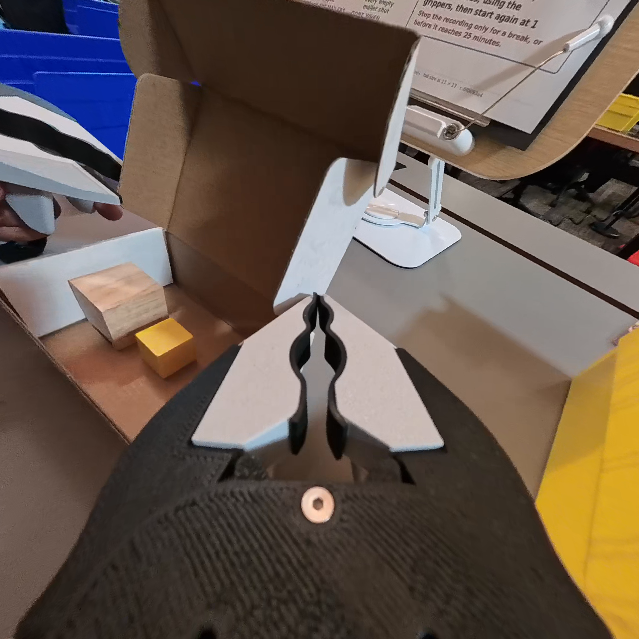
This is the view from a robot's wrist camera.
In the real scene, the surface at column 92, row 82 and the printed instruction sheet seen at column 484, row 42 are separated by 379 millimetres, point to point.
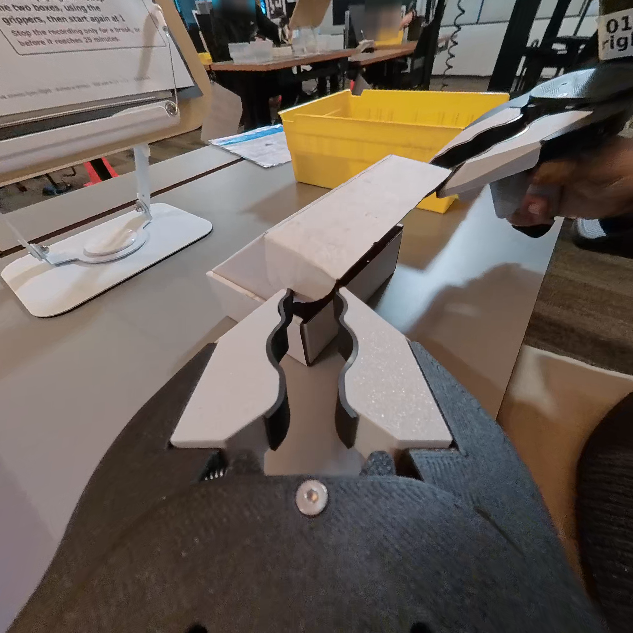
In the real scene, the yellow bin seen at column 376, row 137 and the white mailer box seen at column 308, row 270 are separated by 304 millimetres, point to point.
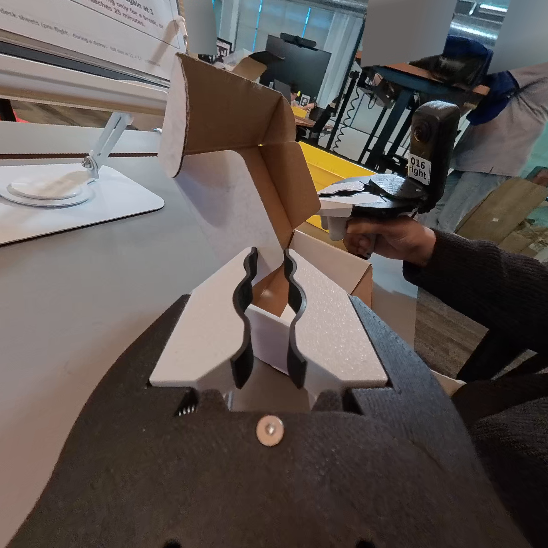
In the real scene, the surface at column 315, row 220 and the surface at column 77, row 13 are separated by 370 millimetres, point to point.
